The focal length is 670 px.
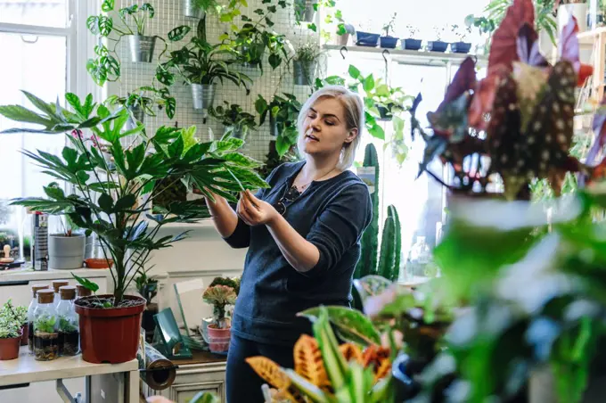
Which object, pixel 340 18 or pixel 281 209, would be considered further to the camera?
pixel 340 18

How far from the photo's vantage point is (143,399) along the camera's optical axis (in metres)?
3.30

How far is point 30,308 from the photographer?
2.29 metres

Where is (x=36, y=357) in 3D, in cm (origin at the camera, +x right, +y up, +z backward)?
(-89, -52, -225)

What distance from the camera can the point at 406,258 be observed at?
461 centimetres

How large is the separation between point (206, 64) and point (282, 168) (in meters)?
1.38

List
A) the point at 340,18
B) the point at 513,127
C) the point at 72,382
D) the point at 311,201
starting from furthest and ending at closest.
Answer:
the point at 340,18 → the point at 72,382 → the point at 311,201 → the point at 513,127

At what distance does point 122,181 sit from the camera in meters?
3.44

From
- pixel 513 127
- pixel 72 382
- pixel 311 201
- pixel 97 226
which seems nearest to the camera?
pixel 513 127

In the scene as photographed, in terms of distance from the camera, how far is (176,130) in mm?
2051

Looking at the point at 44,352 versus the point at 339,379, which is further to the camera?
the point at 44,352

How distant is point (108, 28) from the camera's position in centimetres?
358

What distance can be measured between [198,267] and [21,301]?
3.13 feet

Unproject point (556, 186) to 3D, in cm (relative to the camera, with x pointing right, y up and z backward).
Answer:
(25, 1, -65)

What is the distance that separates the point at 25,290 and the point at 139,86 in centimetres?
127

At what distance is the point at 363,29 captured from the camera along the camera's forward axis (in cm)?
450

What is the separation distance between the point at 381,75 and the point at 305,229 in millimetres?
2524

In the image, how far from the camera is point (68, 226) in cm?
378

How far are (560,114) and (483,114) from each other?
66 mm

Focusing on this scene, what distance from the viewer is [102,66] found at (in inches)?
141

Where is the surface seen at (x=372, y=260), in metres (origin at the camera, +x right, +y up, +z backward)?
(0.41, -0.35, -3.97)

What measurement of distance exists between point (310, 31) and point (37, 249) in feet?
6.68
